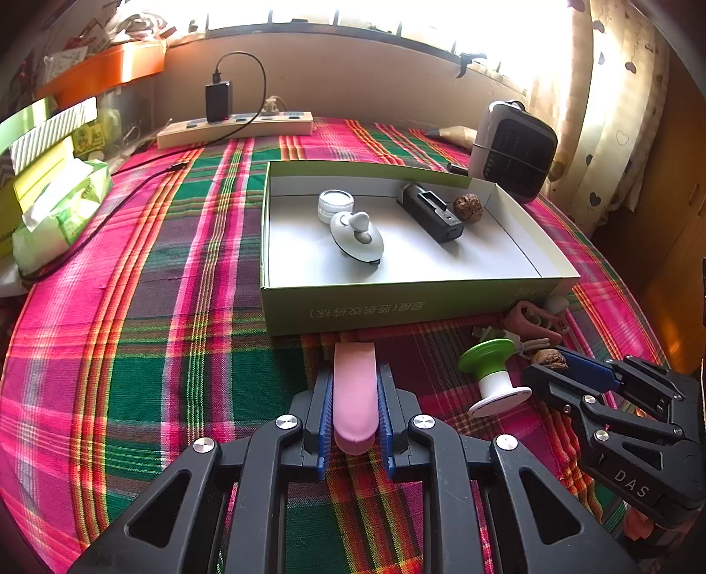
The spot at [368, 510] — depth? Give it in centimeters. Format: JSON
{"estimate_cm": 9.0}
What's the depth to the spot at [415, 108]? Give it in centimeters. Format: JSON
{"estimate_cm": 50.8}
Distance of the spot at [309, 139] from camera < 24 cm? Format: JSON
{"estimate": false}
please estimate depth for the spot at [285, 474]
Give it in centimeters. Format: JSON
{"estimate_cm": 6.4}
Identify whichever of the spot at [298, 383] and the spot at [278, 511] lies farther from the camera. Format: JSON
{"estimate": "spot at [298, 383]"}
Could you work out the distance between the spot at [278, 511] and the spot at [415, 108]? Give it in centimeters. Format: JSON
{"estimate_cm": 69.6}
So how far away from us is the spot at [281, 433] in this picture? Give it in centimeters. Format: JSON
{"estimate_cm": 7.3}
